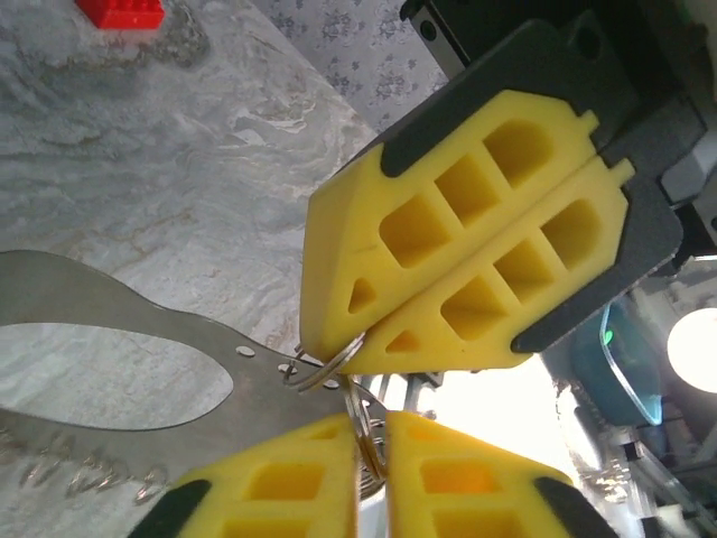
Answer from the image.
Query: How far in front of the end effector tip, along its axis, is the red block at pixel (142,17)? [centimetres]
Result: 36.4
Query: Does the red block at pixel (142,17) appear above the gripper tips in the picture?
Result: yes
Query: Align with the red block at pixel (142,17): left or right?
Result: left
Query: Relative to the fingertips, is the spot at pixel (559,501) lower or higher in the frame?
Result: lower
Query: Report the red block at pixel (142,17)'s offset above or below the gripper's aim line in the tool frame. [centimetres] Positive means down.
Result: -10.7
